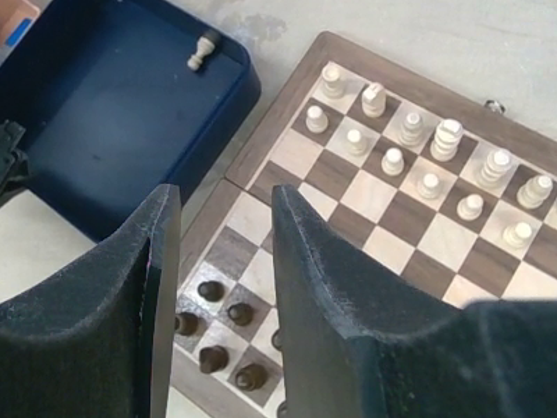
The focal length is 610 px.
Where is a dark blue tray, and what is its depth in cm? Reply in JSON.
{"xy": [131, 119], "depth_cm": 52.1}
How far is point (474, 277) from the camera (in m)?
0.40
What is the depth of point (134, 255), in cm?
9.7
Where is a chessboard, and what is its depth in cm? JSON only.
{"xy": [418, 184], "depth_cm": 42.1}
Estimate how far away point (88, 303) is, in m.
0.08
